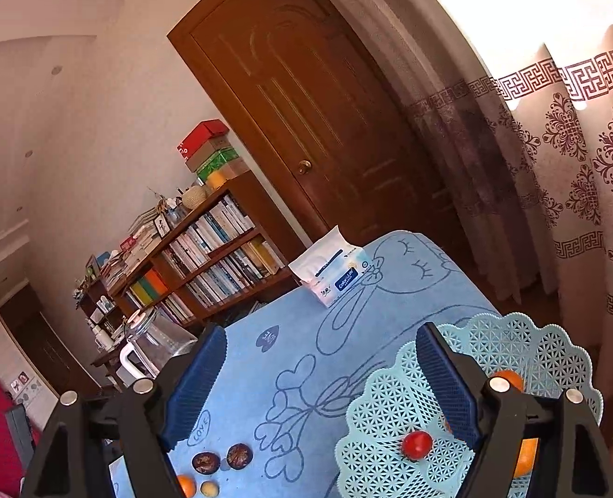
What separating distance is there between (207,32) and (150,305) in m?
1.86

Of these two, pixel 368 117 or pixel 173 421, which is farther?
pixel 368 117

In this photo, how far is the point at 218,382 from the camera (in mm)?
524

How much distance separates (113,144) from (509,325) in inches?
87.83

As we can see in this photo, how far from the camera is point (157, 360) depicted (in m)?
0.58

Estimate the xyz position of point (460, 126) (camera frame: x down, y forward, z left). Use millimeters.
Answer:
(-380, 737, -468)

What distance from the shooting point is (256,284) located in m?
1.56

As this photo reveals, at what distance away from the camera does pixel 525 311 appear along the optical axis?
2.866 feet

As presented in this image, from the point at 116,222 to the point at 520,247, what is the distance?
2.50 meters

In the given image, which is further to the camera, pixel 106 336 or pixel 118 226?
pixel 106 336

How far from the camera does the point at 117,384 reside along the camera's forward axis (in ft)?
8.79

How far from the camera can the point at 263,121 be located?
1.34 m

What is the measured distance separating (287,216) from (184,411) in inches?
58.74

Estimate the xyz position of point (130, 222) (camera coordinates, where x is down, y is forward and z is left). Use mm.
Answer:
(-198, 1842, 1306)

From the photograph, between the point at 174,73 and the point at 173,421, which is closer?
the point at 173,421

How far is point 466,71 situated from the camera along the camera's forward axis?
2.023 ft

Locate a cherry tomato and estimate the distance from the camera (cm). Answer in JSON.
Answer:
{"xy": [417, 443], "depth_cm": 18.9}

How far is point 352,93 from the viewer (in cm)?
118.4
